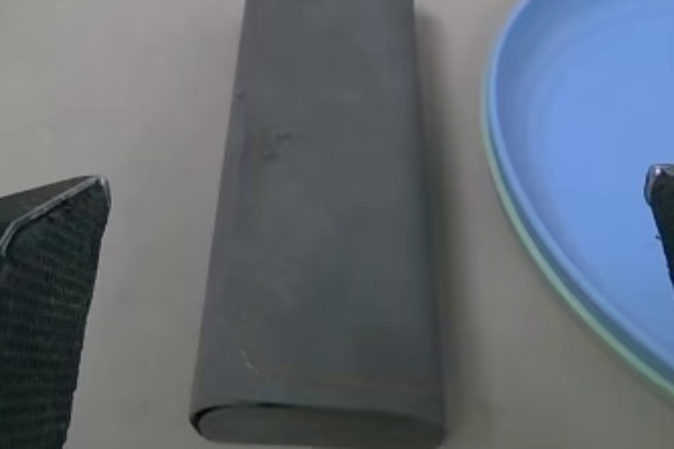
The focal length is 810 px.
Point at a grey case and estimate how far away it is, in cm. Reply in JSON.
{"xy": [320, 328], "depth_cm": 19.6}
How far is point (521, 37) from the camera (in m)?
0.259
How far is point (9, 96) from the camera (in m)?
0.265
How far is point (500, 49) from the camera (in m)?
0.248
